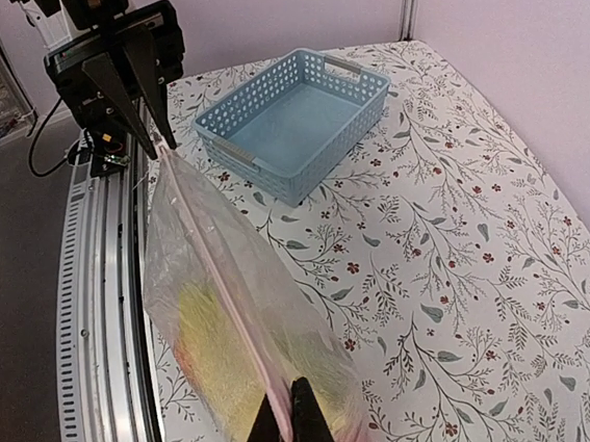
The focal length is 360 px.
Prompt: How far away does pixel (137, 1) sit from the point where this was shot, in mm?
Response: Approx. 612 mm.

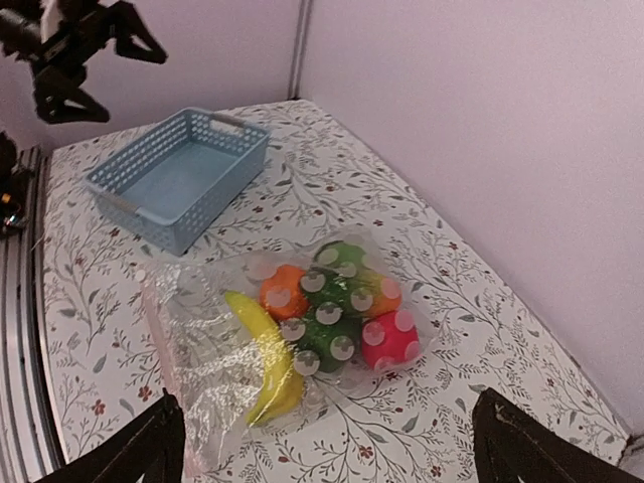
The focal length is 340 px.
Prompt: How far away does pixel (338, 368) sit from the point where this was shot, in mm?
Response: Approx. 374 mm.

